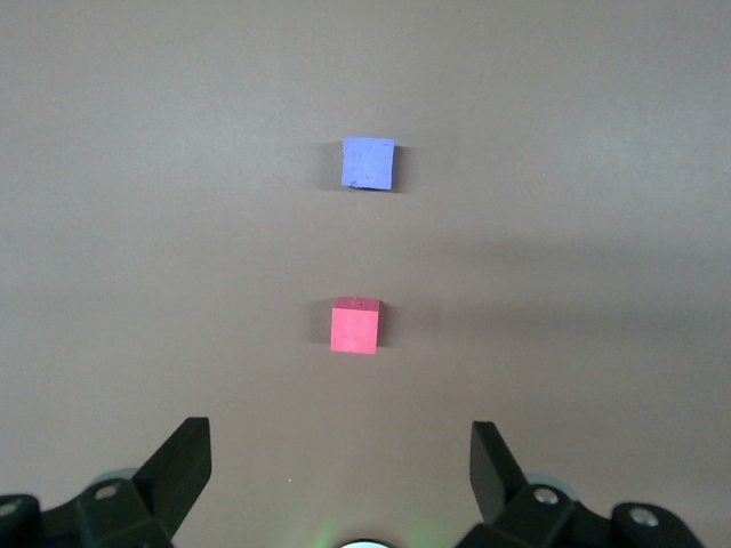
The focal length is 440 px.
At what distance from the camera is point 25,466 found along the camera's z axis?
0.707m

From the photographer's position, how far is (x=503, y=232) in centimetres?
60.0

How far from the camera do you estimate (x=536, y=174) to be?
583 millimetres

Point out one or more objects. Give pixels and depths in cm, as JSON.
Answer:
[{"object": "purple-blue cube", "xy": [367, 162], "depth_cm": 53.4}, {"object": "red-pink cube", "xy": [356, 327], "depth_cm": 57.7}]

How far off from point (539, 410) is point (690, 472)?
24.9 cm

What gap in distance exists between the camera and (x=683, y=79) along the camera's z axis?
0.552 m

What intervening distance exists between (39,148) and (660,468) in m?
1.008

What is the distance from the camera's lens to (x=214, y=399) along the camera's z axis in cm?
66.9

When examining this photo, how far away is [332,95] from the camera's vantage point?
575 mm

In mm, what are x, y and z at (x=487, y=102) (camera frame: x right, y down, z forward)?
(152, -228, 568)

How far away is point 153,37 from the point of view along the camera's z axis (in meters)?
0.570

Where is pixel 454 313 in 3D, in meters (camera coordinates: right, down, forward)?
(0.120, 0.049, 0.626)

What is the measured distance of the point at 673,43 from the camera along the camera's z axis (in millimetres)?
544

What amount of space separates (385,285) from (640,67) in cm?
42.6

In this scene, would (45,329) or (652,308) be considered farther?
(45,329)

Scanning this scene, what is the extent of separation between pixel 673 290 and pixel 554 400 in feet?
0.731

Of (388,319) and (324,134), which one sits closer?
(324,134)

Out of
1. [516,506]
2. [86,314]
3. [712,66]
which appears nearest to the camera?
[516,506]
